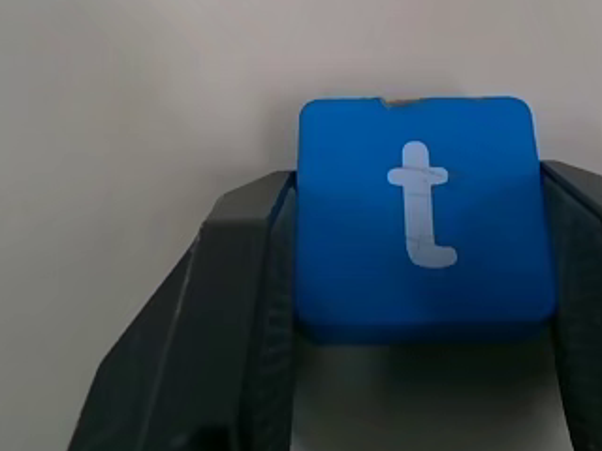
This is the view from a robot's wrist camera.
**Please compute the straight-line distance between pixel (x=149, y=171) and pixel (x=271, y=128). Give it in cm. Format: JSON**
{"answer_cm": 1.9}

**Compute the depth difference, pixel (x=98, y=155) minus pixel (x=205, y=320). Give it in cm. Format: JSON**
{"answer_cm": 4.5}

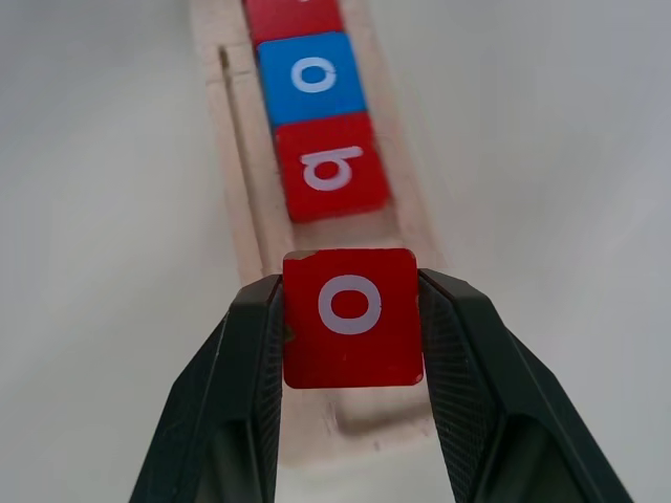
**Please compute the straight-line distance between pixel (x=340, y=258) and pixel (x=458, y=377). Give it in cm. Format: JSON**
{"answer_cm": 3.9}

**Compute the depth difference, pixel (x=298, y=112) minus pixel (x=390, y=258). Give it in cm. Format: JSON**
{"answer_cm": 2.6}

